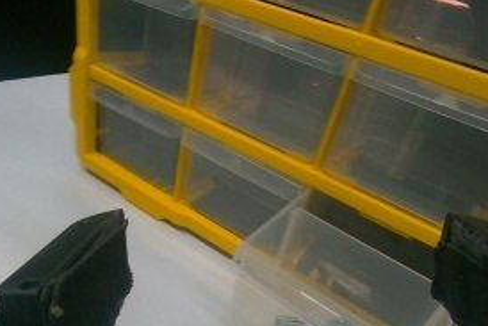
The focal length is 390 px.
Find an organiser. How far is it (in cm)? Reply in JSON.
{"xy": [435, 148], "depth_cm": 23.5}
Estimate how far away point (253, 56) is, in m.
0.279
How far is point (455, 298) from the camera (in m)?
0.089
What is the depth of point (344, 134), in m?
0.263
